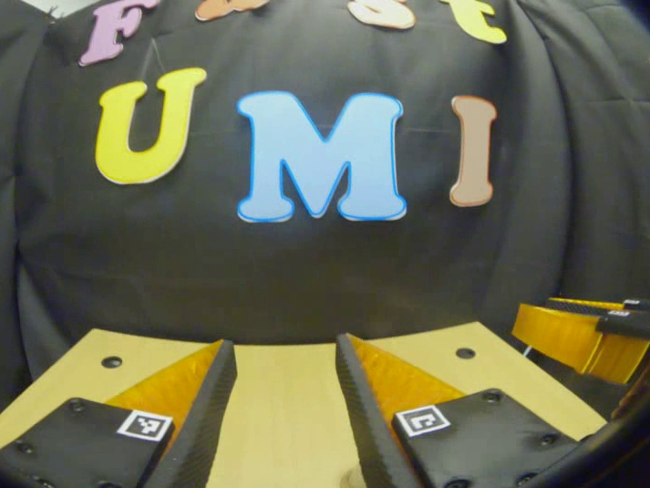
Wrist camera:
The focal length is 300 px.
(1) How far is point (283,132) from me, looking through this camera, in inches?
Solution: 17.5 in.
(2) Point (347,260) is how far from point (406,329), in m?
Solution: 0.251 m.
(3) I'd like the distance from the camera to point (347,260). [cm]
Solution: 53.1 cm.
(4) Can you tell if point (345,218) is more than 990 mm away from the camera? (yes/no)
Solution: No.
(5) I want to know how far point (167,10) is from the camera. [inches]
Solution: 13.1 in.
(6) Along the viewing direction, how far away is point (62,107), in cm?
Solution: 34.7 cm.
